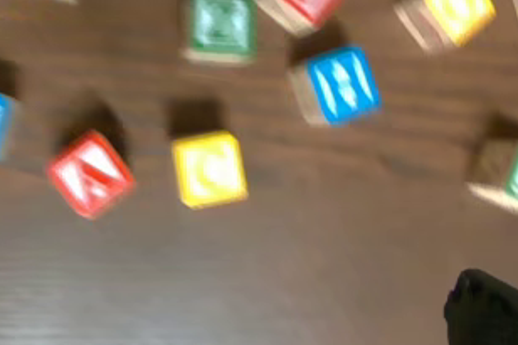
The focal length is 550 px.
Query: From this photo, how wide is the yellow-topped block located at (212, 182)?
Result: 1.2 inches wide.
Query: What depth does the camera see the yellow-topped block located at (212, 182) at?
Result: Its depth is about 10.2 inches.
